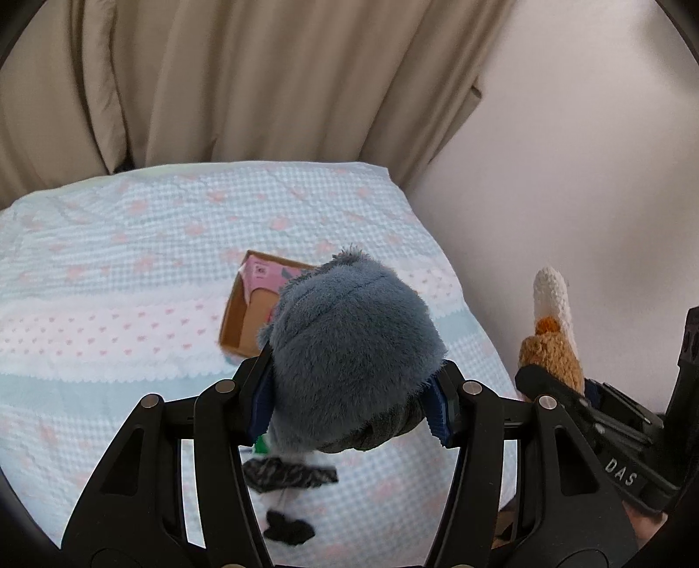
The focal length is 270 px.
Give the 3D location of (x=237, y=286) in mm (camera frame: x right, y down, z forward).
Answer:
(-183, 24, 411)

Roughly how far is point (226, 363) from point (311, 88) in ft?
2.201

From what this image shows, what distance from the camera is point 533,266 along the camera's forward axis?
2.092ft

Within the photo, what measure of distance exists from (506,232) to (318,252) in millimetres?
559

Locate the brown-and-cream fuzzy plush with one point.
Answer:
[553,345]

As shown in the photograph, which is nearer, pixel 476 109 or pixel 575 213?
pixel 575 213

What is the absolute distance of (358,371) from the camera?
8.7 cm

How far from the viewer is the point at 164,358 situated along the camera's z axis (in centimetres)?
36.7

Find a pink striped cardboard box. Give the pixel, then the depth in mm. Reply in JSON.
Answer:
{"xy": [249, 319], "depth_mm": 462}

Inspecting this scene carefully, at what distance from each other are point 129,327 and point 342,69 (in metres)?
0.771

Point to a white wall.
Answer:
(590, 153)

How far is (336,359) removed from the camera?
0.293 ft

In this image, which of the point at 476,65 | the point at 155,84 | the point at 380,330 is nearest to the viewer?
the point at 380,330

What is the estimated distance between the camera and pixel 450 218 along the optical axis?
907 millimetres

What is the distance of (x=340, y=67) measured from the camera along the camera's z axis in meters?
0.558

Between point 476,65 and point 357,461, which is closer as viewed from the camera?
point 357,461

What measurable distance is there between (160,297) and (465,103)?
1028 millimetres

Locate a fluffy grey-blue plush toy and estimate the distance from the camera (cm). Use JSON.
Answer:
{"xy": [354, 350], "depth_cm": 9.0}

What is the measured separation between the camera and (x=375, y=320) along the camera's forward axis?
0.308ft

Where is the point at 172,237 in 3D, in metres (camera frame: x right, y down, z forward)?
(-0.391, -0.075, 0.499)

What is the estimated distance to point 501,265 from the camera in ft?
2.414
